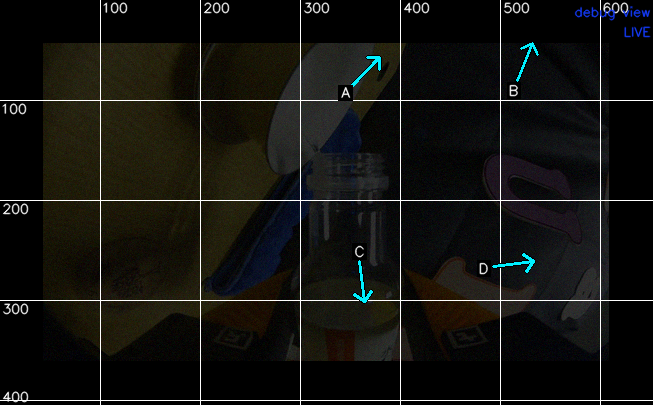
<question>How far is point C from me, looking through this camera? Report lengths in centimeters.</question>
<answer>10.6 cm</answer>
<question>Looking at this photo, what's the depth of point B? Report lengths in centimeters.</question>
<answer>33.4 cm</answer>
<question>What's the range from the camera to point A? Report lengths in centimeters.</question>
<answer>39.3 cm</answer>
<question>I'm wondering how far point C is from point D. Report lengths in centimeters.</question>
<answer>60.3 cm</answer>
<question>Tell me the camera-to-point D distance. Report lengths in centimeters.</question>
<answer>41.9 cm</answer>
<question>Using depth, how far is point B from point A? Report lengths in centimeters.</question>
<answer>52.5 cm</answer>
